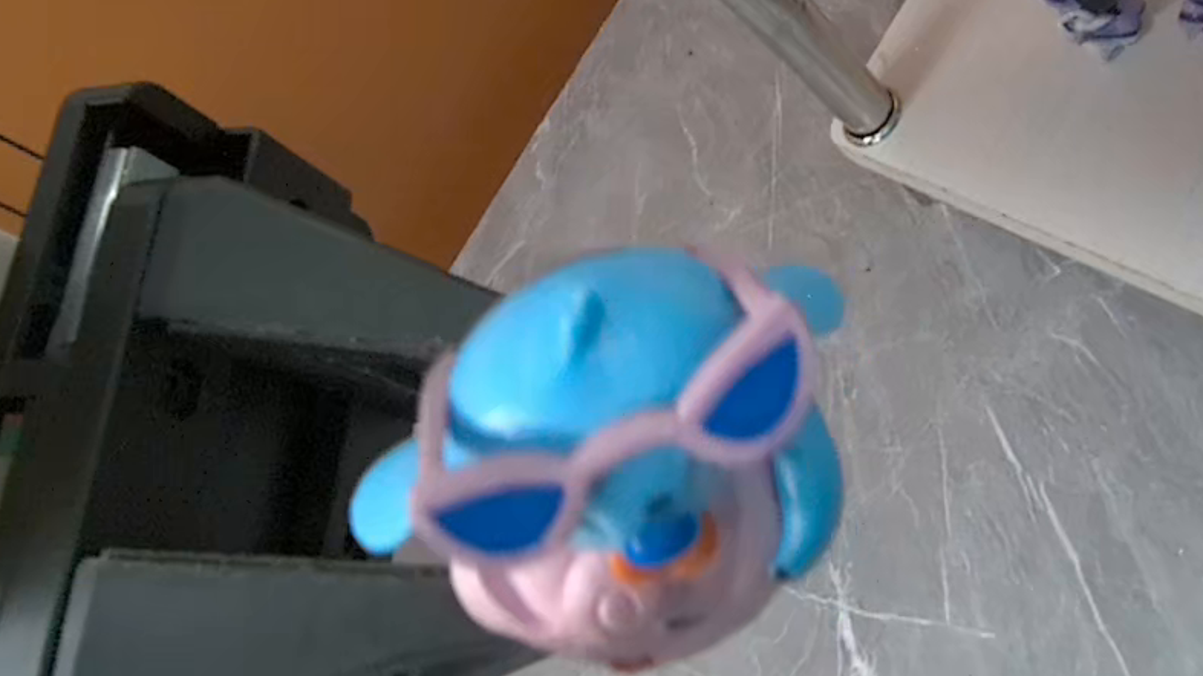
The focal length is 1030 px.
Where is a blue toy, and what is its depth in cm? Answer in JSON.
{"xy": [616, 398], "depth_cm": 8.6}
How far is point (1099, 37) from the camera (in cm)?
41.7
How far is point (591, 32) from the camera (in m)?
0.838
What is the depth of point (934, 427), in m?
0.474
